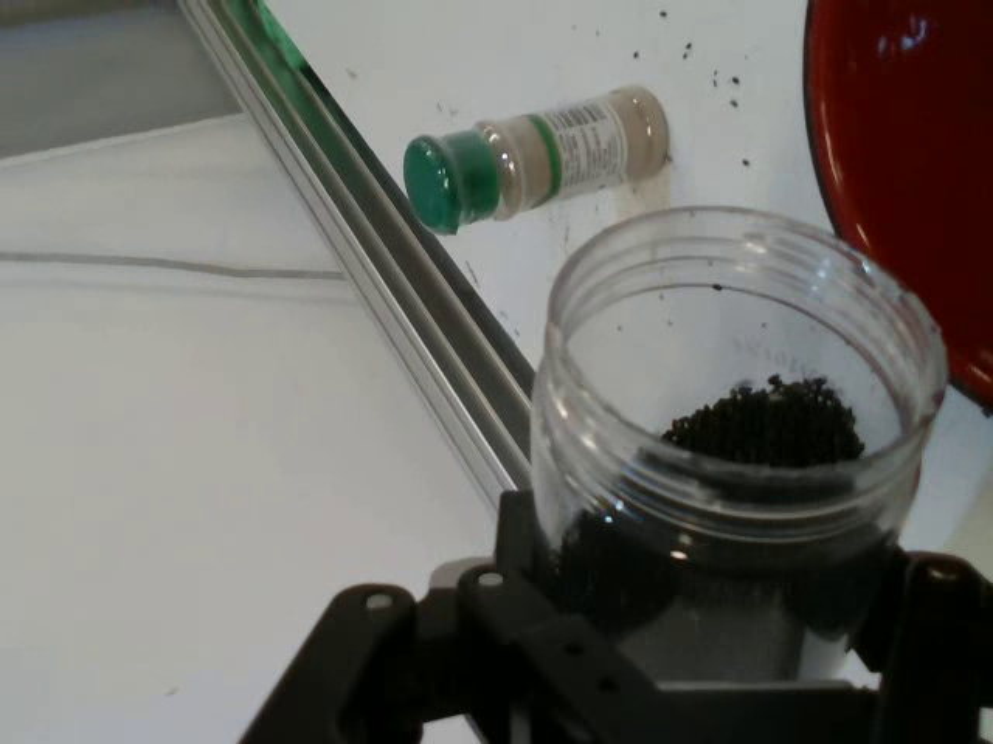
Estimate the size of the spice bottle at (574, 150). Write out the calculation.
True size ≈ 11.0 cm
Endpoints: (409, 192), (666, 127)
Apparent size = √((666 - 409)² + (192 - 127)²) = 265 px
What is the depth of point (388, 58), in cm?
60.2
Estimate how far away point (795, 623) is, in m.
0.14
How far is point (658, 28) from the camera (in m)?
0.37
